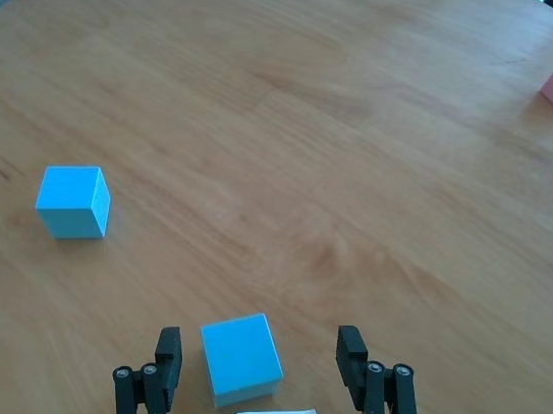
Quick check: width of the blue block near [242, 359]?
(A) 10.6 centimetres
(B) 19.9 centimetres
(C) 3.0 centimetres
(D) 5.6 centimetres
(C) 3.0 centimetres
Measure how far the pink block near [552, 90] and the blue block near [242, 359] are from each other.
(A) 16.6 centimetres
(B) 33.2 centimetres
(B) 33.2 centimetres
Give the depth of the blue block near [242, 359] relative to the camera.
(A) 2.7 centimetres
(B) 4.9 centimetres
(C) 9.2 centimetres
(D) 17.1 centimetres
(D) 17.1 centimetres
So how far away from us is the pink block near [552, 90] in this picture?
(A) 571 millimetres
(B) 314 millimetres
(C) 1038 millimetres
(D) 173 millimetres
(B) 314 millimetres
